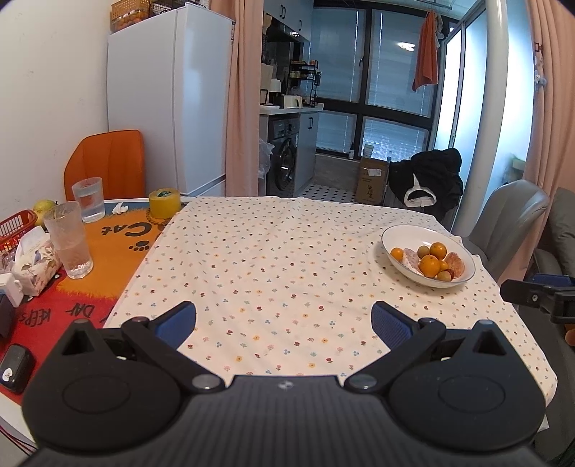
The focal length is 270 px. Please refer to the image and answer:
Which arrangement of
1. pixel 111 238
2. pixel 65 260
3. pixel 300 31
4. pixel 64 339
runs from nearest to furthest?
pixel 64 339 → pixel 65 260 → pixel 111 238 → pixel 300 31

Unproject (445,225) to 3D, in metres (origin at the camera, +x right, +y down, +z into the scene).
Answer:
(0.942, -0.089, 1.375)

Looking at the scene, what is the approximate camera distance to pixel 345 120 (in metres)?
2.73

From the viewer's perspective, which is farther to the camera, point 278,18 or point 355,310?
point 278,18

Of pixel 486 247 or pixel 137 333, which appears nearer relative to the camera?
pixel 137 333

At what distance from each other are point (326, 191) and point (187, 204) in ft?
7.90

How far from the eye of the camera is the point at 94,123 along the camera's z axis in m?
0.98

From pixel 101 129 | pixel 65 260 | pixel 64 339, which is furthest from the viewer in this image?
pixel 101 129

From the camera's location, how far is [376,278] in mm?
446

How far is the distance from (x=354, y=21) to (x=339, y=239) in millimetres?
2963

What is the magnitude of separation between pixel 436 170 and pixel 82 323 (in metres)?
1.48

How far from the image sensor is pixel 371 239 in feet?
1.85

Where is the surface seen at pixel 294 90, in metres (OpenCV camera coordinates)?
(0.104, -1.681, 2.660)

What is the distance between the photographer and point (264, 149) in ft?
5.31

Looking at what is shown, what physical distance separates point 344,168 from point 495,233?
6.596ft

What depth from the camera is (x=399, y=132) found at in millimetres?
2577

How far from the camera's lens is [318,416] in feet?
0.16

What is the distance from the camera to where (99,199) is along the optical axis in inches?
22.11

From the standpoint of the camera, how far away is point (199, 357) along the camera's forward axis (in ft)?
0.94

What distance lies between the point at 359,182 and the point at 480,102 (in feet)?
5.28

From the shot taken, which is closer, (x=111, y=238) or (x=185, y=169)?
(x=111, y=238)

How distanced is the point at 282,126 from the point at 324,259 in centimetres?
162.7

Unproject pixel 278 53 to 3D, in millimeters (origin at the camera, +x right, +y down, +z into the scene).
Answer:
(-72, -2077, 2441)
